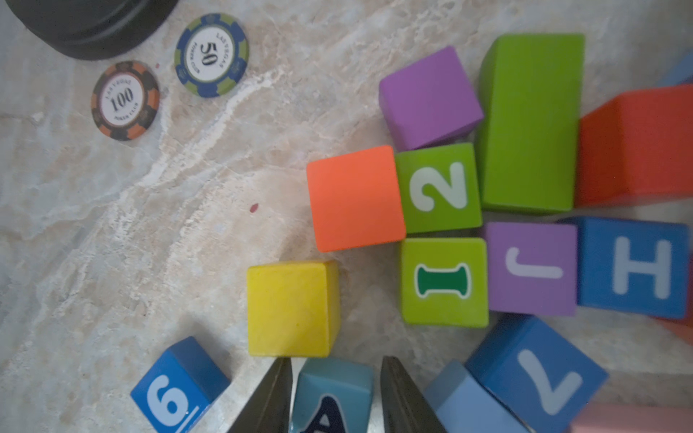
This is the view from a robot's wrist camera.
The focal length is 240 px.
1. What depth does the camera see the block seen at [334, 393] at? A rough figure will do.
8 cm
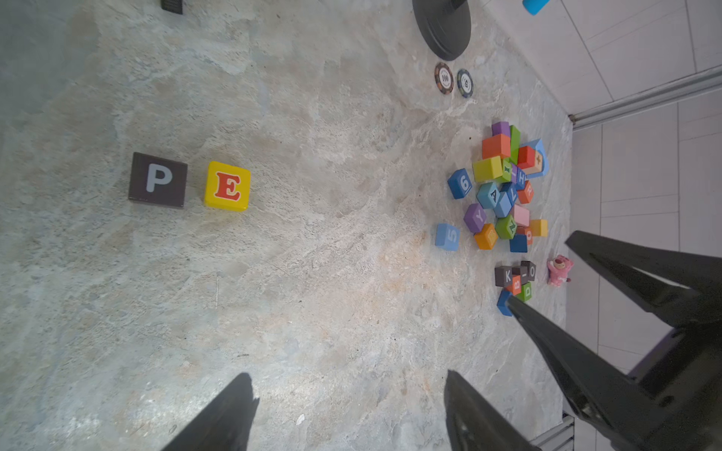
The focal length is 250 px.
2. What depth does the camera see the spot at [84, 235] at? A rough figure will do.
15 cm
